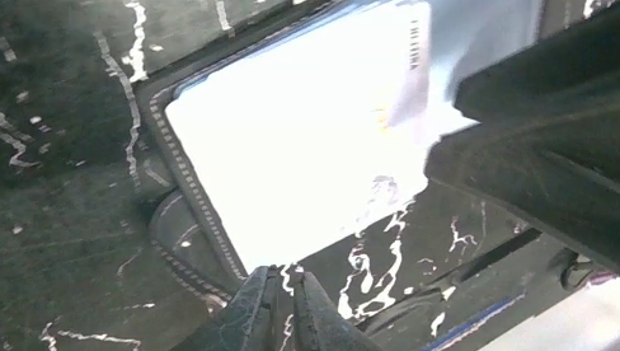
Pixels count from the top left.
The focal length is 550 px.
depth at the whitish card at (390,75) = 8 inches.
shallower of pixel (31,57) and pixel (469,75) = Pixel (31,57).
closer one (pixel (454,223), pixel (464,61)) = Pixel (464,61).
